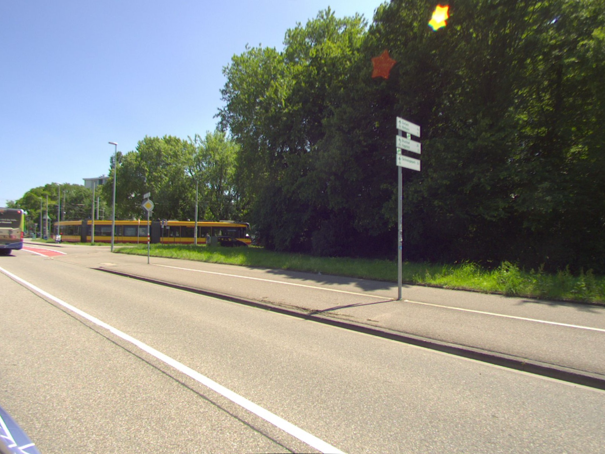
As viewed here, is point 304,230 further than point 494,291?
Yes

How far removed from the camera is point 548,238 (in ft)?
50.5

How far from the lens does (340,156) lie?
19613 mm

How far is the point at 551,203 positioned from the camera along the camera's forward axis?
1216 centimetres

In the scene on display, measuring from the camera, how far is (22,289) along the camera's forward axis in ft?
32.9

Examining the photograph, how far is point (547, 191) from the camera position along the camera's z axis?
13057mm

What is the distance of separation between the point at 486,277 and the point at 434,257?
1129cm

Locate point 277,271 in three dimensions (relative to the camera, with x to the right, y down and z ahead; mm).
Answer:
(-949, 1639, 14425)

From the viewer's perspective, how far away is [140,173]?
62.8 metres

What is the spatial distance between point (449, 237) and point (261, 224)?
14.5 metres

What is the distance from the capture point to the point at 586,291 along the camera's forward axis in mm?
8092

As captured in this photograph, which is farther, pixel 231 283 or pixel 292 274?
pixel 292 274

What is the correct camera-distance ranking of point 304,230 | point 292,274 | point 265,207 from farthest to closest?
point 265,207 > point 304,230 > point 292,274

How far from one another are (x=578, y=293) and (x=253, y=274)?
363 inches

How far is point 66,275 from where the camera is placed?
14490 millimetres

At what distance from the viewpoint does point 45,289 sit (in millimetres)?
9985

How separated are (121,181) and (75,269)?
53.6 metres

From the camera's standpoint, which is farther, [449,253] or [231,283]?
[449,253]

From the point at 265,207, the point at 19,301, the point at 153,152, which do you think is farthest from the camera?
the point at 153,152

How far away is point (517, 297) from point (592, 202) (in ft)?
26.2

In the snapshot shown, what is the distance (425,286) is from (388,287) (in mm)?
969

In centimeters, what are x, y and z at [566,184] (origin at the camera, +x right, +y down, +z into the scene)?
(903, -141, 1310)

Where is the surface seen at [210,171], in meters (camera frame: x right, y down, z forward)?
(-15.31, -8.90, 62.51)
